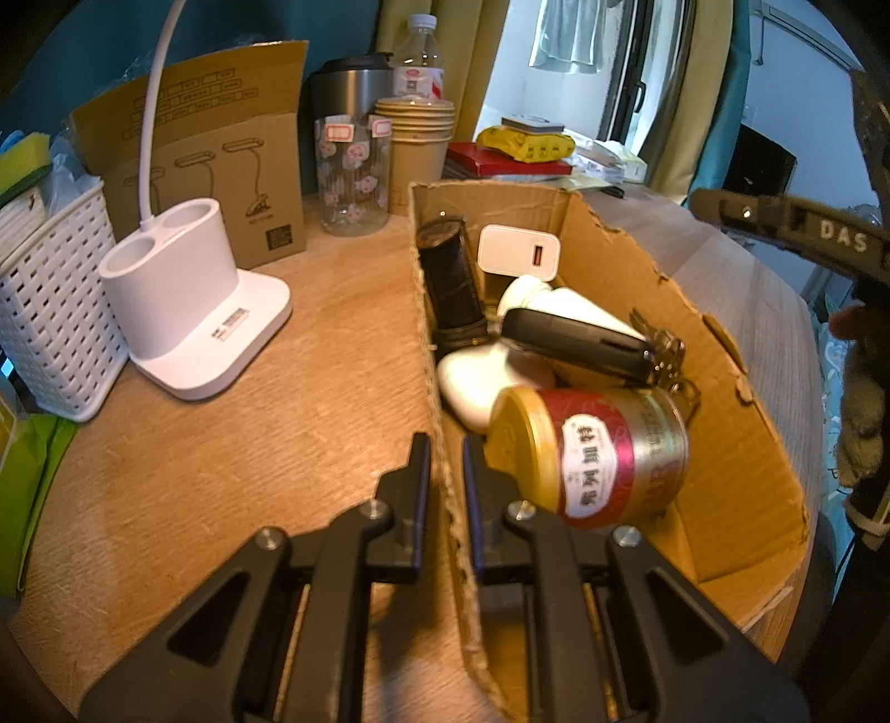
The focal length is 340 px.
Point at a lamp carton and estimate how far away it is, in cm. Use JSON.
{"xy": [206, 162], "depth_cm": 16.0}
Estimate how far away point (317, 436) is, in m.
0.148
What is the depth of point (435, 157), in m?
0.278
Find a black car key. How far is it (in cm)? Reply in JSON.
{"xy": [578, 345], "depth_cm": 12.1}
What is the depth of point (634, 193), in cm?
49.4
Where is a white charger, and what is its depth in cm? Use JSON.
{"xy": [517, 253], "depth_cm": 18.9}
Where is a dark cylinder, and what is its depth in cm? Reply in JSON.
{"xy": [450, 278], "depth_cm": 14.1}
